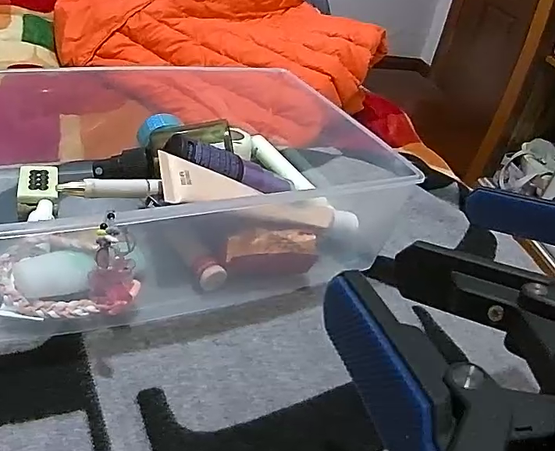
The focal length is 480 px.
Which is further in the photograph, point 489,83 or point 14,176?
point 489,83

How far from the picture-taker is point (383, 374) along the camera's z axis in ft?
0.284

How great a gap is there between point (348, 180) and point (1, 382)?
0.806 ft

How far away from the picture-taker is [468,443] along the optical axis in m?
0.064

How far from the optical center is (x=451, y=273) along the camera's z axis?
0.459 ft

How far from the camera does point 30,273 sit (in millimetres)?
167

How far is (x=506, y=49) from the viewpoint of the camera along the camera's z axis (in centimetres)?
200.0

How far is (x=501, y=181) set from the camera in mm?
1575

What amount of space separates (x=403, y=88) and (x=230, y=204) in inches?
92.74

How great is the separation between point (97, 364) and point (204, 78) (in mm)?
215

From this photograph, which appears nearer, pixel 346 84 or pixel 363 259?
pixel 363 259

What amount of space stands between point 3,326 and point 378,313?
0.161 meters

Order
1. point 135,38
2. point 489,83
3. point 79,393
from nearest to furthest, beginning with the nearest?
point 79,393, point 135,38, point 489,83

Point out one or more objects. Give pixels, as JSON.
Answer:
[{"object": "clear bin", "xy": [349, 258]}]

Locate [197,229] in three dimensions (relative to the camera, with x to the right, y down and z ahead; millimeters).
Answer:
(-33, 2, 198)

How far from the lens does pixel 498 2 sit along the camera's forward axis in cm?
198.4

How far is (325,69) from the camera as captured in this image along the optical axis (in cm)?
61.6

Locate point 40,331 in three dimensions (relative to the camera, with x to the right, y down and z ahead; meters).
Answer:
(-0.102, 0.051, 0.193)
